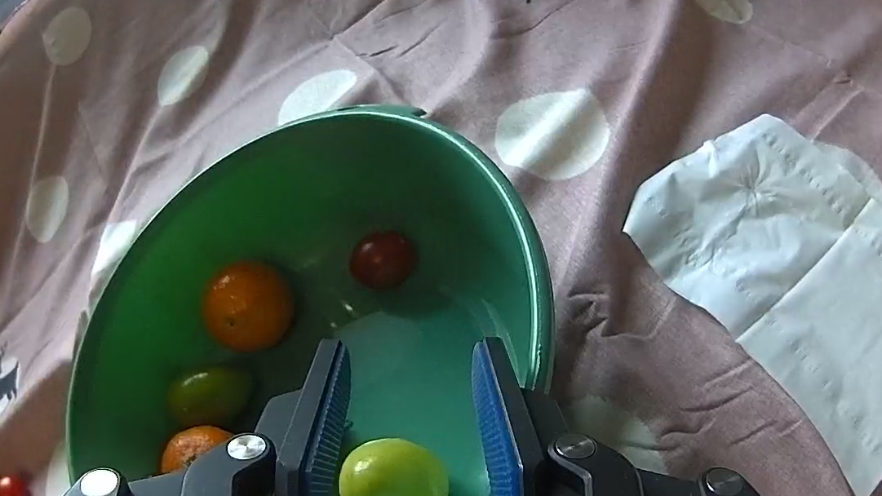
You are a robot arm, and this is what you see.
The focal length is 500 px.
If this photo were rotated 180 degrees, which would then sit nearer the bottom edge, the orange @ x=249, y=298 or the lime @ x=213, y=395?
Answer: the orange
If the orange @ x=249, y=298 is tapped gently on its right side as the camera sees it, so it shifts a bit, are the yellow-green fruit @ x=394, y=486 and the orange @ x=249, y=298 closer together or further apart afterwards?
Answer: further apart
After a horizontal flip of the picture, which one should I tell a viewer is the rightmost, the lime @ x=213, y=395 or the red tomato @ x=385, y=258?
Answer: the lime
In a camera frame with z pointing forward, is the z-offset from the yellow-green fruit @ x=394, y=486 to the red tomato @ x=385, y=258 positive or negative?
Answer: positive
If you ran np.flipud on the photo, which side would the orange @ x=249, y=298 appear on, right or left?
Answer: left
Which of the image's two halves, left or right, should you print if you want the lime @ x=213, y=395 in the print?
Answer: left
